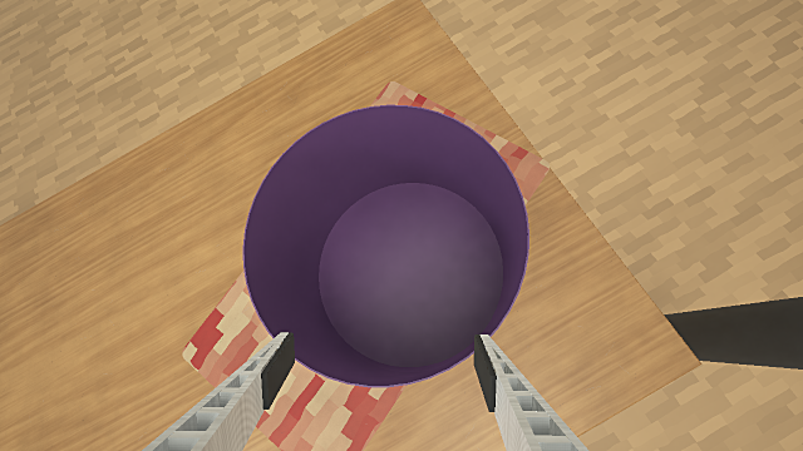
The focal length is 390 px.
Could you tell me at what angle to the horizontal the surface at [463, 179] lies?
roughly 89°

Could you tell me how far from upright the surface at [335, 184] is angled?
roughly 1°

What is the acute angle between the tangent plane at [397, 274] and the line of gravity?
roughly 90°

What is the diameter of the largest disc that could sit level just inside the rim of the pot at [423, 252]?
roughly 242 millimetres

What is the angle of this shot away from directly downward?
roughly 18°

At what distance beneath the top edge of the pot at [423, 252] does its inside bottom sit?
roughly 182 millimetres

